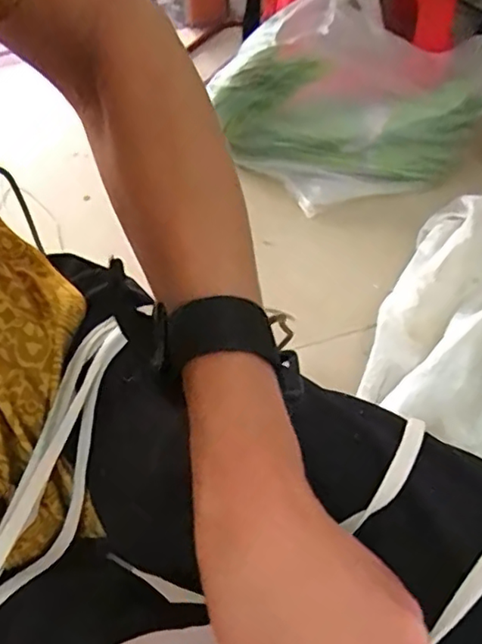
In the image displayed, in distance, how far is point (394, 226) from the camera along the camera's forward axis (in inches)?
35.63

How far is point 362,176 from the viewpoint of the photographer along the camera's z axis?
0.924 meters

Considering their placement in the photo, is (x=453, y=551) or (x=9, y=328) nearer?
(x=453, y=551)

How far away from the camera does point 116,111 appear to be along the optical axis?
0.816ft

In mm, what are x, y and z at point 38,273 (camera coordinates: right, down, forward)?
(-121, -28, 352)

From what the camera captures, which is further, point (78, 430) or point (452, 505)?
point (78, 430)

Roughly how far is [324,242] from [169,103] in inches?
26.86

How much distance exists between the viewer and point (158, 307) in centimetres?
24.5

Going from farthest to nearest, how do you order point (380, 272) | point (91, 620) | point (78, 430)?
1. point (380, 272)
2. point (78, 430)
3. point (91, 620)

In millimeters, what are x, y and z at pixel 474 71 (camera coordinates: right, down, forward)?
(321, -344, 875)

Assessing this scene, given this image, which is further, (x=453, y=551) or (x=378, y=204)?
(x=378, y=204)

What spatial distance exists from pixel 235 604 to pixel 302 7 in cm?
82.5

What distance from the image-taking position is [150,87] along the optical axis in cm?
24.7

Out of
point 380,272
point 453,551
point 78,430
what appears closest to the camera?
point 453,551

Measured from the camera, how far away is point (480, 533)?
247 millimetres

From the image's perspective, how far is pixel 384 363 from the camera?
2.107ft

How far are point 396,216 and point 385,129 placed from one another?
0.140m

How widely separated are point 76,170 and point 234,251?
2.805ft

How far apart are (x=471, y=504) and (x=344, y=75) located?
2.520 feet

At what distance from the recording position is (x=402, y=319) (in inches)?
26.16

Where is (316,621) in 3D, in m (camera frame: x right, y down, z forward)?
(0.023, 0.089, 0.172)

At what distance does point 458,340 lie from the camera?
0.631m

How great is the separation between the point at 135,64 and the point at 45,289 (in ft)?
0.481
